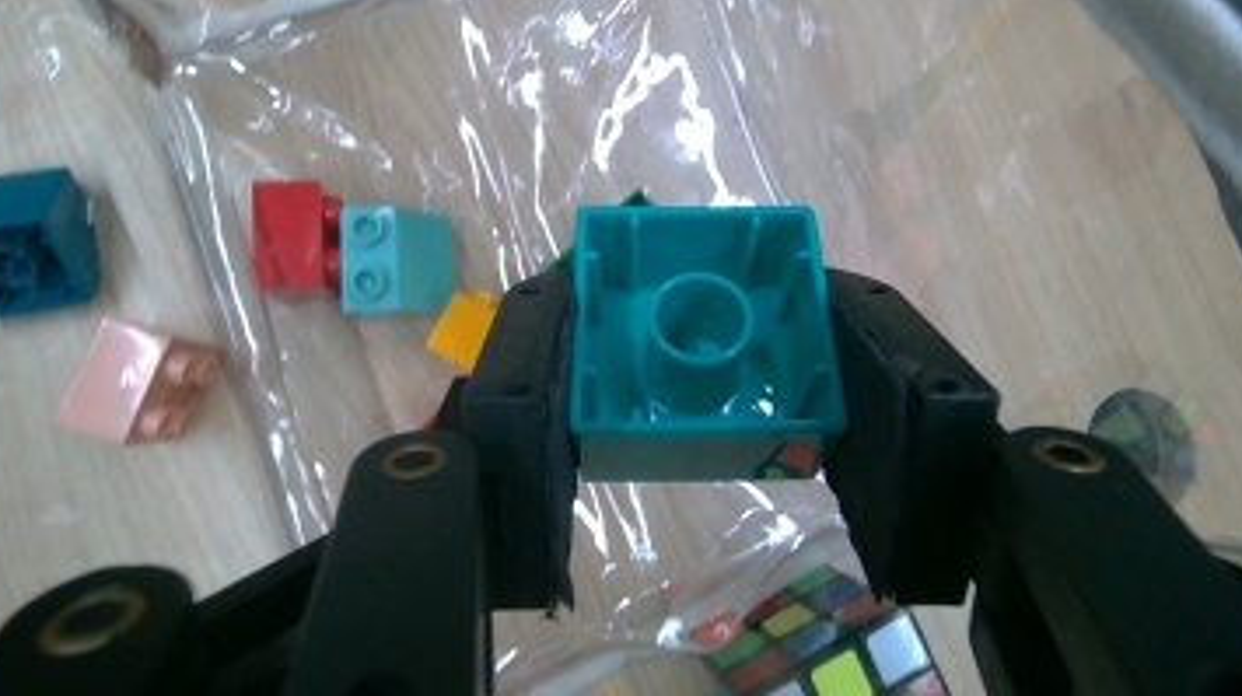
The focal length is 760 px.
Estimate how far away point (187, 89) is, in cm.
24.8
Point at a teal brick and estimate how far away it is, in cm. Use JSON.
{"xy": [704, 337], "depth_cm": 10.6}
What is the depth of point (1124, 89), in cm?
32.4
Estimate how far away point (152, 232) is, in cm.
24.0
